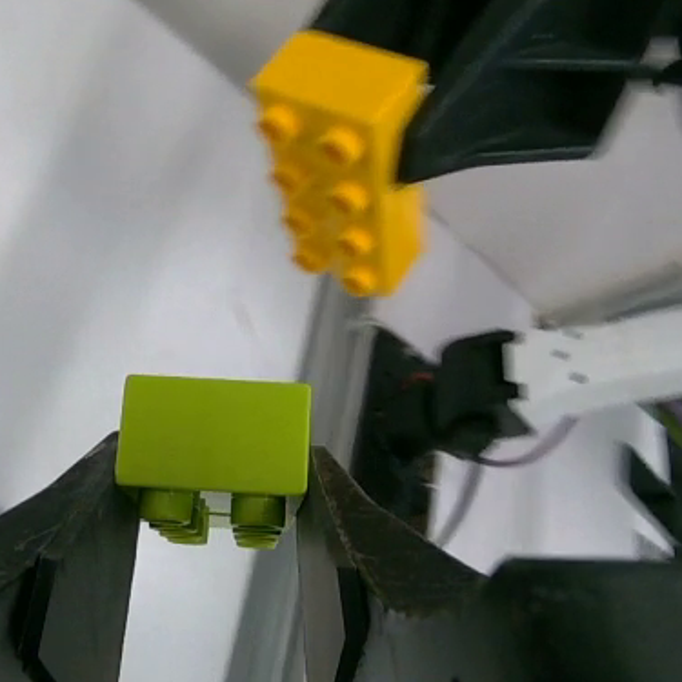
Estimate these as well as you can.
Q: In this gripper camera view, is the lime-green brick near column 195, row 433 narrow enough to fit between fingers that open to 30 mm?
1: Yes
2: No
A: 1: Yes
Q: Should the lime-green brick near column 195, row 433 go left or right if it is to be horizontally centred in this photo?
1: right
2: left
A: 1: right
